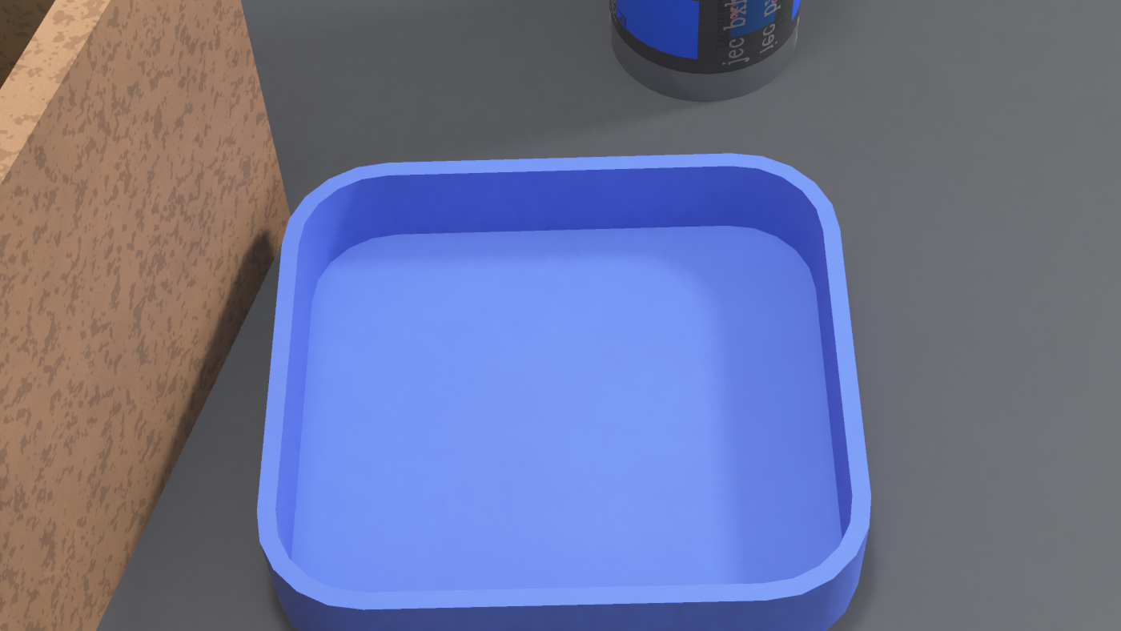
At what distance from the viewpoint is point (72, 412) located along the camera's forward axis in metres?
0.543

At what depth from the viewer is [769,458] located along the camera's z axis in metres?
0.617

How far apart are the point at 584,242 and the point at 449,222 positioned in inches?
1.84

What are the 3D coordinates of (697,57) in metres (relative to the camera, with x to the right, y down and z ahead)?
(0.048, -0.091, 0.690)

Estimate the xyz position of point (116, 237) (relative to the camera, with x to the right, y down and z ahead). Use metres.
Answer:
(-0.124, -0.022, 0.546)

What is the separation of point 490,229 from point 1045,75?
0.212 meters

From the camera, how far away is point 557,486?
2.014 feet

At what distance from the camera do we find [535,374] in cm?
63.9

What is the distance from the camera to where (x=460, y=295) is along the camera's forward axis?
65.9 cm

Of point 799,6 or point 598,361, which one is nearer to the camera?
point 598,361

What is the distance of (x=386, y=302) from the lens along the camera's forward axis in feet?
2.158

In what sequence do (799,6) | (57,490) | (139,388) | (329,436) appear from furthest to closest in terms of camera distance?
(799,6) → (329,436) → (139,388) → (57,490)

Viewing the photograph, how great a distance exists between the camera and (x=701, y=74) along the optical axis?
698 millimetres

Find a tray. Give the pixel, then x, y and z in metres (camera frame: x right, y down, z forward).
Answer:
(564, 400), at (0.001, 0.028, 0.632)

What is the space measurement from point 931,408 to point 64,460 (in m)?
0.271

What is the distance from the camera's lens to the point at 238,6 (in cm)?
59.4

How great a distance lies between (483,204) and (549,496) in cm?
10.9

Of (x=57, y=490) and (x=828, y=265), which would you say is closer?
(x=57, y=490)
